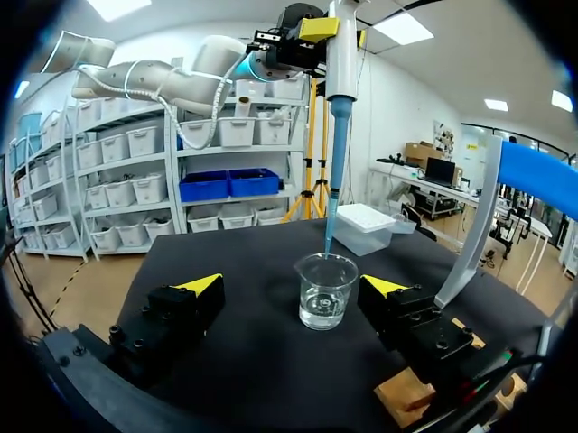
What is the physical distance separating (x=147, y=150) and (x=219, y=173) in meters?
0.84

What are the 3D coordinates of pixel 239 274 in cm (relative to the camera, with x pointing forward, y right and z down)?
(30.3, -9.0, 10.9)

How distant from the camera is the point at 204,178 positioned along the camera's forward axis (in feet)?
5.90

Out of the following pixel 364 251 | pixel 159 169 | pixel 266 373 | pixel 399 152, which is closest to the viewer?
pixel 266 373

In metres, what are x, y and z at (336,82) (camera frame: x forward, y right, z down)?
(0.127, 0.036, -0.105)

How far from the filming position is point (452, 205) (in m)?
2.67

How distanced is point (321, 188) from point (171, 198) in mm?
1432

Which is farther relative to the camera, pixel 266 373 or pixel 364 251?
pixel 364 251

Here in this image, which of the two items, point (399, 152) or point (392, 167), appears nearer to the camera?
point (392, 167)

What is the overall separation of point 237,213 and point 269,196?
0.43 m

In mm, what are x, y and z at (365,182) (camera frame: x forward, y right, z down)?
(2690, 1088, -418)

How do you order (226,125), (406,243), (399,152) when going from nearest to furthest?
(406,243) → (226,125) → (399,152)

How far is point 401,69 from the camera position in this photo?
227.9cm

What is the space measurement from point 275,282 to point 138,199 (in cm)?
163.5

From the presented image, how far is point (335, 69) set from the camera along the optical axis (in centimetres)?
12.4

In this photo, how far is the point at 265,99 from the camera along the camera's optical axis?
54.57 inches

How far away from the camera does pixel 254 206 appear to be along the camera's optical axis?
6.671 feet

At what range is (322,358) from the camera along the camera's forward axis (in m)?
0.16

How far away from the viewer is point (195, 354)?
14.9cm

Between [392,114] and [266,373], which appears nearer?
[266,373]

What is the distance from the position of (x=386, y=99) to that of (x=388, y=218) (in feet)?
9.69

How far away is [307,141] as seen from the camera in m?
1.56

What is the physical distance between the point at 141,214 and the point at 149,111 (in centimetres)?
103.6
